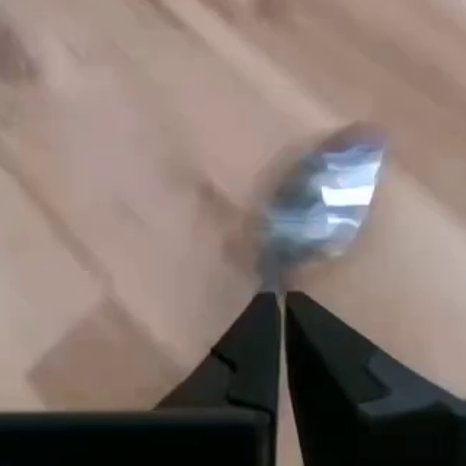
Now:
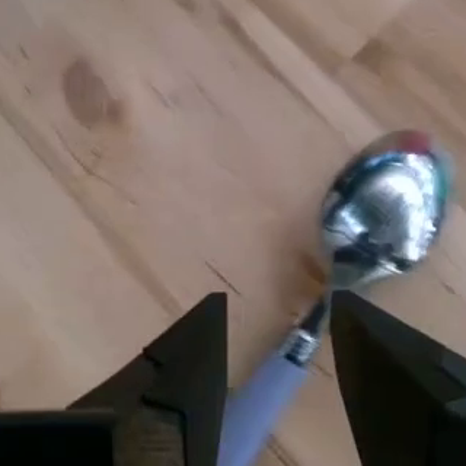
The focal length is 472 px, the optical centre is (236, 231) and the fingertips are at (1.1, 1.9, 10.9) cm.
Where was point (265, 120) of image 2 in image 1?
[172, 66]
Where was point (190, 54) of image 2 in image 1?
[102, 13]
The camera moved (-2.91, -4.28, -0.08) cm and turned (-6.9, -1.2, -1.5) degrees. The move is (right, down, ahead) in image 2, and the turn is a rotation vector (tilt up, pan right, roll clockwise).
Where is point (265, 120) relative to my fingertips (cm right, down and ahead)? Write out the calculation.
Same point in image 1: (172, 66)
Lens distortion: small
Corrected for the turn = (172, 66) rotated by (6.9, 1.2, 1.5) degrees = (184, -2)
Disparity in y = -2 − 120 = -122 px
Pixels from centre = -2 − 231 = -233 px
Depth = (focal length × move down − pixels from centre × move ahead) / disparity = (472 × (-4.28) − (-233) × (-0.08)) / (-122) = (-2020.16 − 18.64) / (-122) = -2038.8 / (-122) = 16.7 cm
Right of the camera = (x − centre x) × depth / focal length = (265 − 236) × 16.7 / 472 = 1.0 cm
Down from the camera = (y − centre y) × depth / focal length = (120 − 231) × 16.7 / 472 = -3.9 cm
Offset = (right, down, depth) − fingertips = (1.0, -3.9, 16.7) − (1.1, 1.9, 10.9) = (-0.1, -5.8, 5.8) cm
If I closed now, would that point be between the fingertips? no
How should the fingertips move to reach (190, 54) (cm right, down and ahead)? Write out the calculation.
Same point in image 1: (102, 13)
Lens distortion: small
Corrected for the turn = (102, 13) rotated by (6.9, 1.2, 1.5) degrees = (111, -62)
Disparity in y = -62 − 54 = -116 px
Pixels from centre = -62 − 231 = -293 px
Depth = (focal length × move down − pixels from centre × move ahead) / disparity = (472 × (-4.28) − (-293) × (-0.08)) / (-116) = (-2020.16 − 23.44) / (-116) = -2043.6 / (-116) = 17.6 cm
Right of the camera = (x − centre x) × depth / focal length = (190 − 236) × 17.6 / 472 = -1.7 cm
Down from the camera = (y − centre y) × depth / focal length = (54 − 231) × 17.6 / 472 = -6.6 cm
Offset = (right, down, depth) − fingertips = (-1.7, -6.6, 17.6) − (1.1, 1.9, 10.9) = (-2.8, -8.5, 6.7) cm
If I closed now, would that point be between the fingertips? no
